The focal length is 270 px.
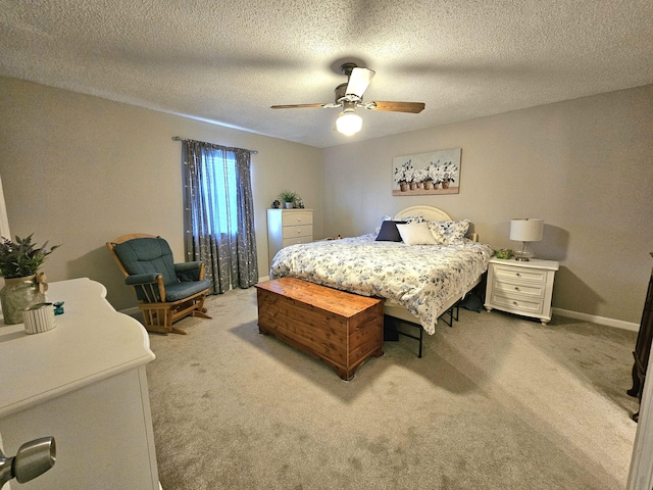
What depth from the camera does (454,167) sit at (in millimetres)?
3799

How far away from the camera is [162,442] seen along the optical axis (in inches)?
59.9

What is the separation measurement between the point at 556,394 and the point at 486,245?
6.55 ft

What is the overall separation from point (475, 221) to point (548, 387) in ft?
7.49

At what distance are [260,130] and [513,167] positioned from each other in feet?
11.5

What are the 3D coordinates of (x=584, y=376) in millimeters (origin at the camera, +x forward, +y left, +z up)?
(2059, -1968, -1002)

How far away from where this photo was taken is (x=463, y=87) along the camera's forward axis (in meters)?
2.64

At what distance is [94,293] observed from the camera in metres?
1.50

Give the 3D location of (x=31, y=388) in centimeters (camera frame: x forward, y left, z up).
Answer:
(71, 78, -38)

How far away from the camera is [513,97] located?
290 cm

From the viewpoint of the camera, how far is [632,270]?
2779 mm

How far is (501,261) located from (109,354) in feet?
11.8

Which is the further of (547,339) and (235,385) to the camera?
(547,339)

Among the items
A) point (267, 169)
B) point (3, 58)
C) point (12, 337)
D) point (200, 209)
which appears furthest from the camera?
point (267, 169)

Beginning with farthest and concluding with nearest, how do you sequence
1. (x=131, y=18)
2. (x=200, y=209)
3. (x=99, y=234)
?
(x=200, y=209) > (x=99, y=234) > (x=131, y=18)

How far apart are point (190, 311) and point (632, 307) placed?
4.73 meters

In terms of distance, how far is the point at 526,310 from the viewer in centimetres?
303

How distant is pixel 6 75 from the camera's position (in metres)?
2.39

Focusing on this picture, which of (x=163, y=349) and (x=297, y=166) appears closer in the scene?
(x=163, y=349)

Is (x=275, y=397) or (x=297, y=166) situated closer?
(x=275, y=397)

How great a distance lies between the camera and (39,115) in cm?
257

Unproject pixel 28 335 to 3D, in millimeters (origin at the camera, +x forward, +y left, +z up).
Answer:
(1021, 1131, -342)

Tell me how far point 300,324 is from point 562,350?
2.36 meters
